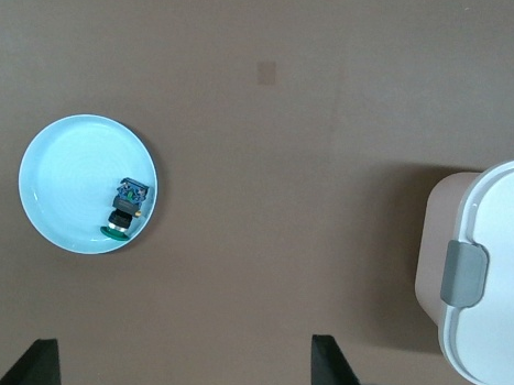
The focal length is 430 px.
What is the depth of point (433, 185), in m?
0.558
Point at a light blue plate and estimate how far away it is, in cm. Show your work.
Pixel: (75, 162)
Opposite edges: (37, 134), (136, 233)
Size in the image = sqrt((136 - 37)**2 + (233 - 134)**2) = 140 px
Actual size ~ 18.5 cm
Distance = focal length * actual size / size in the image = 430 * 18.5 / 140 = 56.8 cm
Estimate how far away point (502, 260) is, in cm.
41.9
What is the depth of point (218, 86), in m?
0.557
